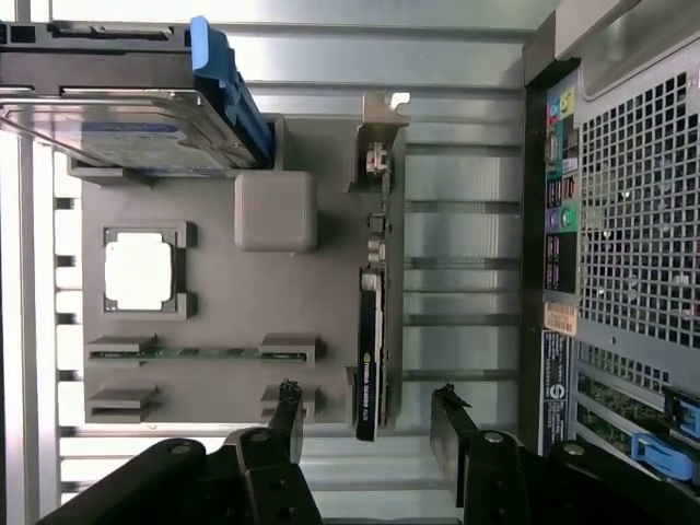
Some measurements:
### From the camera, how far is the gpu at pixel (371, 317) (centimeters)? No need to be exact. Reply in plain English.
The picture puts the gpu at pixel (371, 317) at a depth of 22 cm.

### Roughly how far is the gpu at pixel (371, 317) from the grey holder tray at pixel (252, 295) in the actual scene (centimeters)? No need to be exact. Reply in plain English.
The distance separating the gpu at pixel (371, 317) and the grey holder tray at pixel (252, 295) is roughly 10 cm.

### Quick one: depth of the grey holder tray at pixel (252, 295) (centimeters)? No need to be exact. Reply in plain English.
Measured from the camera, the grey holder tray at pixel (252, 295) is 29 cm away.

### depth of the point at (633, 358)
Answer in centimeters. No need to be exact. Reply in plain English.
The point at (633, 358) appears at a camera distance of 20 cm.

